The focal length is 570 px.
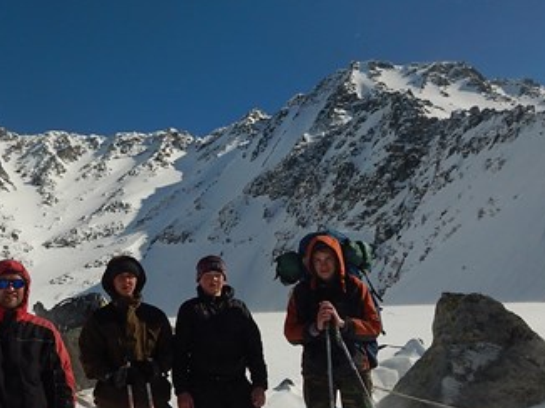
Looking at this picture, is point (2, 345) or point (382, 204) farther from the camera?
point (382, 204)

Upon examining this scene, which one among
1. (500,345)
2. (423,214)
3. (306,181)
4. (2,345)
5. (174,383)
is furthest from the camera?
(306,181)

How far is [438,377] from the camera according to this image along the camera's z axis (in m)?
8.54

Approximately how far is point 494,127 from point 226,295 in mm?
58629

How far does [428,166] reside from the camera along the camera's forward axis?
2539 inches

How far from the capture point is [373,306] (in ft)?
16.4

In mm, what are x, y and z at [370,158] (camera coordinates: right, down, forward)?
(11908, -5492, 75244)

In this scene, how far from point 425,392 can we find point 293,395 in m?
1.98

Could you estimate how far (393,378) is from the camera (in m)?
10.1

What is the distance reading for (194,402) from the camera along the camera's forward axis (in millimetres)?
4398

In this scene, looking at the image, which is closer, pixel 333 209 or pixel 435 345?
pixel 435 345

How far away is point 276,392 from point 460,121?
2473 inches

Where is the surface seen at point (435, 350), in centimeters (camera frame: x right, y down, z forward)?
(246, 227, 900)

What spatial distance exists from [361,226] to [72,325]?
5367 centimetres

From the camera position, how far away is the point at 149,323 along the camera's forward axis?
4341 millimetres

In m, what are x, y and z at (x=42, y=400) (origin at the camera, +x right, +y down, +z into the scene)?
(-1.50, 1.28, 3.45)

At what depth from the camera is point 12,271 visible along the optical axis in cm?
361

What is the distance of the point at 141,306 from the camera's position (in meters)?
4.38

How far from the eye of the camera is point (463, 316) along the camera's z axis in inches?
356

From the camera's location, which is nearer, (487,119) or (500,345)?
(500,345)

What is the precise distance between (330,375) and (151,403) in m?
1.40

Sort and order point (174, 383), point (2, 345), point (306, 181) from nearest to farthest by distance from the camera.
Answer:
1. point (2, 345)
2. point (174, 383)
3. point (306, 181)

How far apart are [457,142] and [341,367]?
201 feet
